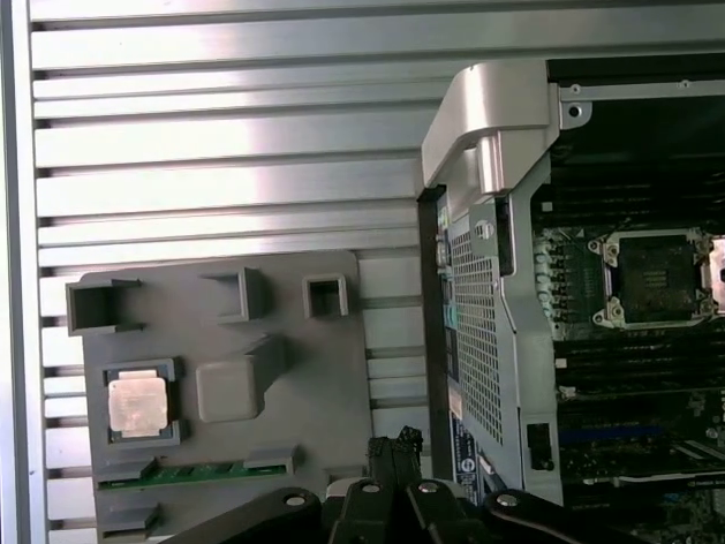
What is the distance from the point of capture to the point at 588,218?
0.35m

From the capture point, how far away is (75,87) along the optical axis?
0.37 metres

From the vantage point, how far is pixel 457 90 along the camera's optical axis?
0.21 m

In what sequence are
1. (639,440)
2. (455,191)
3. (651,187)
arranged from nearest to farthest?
(455,191) → (639,440) → (651,187)

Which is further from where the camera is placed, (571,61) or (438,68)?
(438,68)

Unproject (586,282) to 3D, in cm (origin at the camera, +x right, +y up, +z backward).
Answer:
(17.1, -0.8, -34.7)

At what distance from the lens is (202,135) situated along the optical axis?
1.205 ft

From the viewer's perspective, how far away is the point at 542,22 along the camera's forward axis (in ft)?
1.23

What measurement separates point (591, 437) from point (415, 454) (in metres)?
0.24

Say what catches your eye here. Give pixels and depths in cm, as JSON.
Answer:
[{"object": "square socket", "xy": [658, 278], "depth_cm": 34.6}, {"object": "cpu", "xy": [140, 401], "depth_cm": 33.6}, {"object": "stick", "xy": [197, 474], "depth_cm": 33.3}]

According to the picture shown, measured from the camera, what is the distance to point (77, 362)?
35.8cm

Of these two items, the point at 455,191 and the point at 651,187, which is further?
the point at 651,187

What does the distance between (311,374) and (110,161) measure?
0.23 metres

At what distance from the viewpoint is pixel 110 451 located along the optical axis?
1.138ft

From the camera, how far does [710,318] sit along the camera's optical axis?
0.34m

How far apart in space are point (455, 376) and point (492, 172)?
162 millimetres

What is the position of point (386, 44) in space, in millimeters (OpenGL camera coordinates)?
(20, 185, -372)

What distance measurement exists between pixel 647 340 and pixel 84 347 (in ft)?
1.43
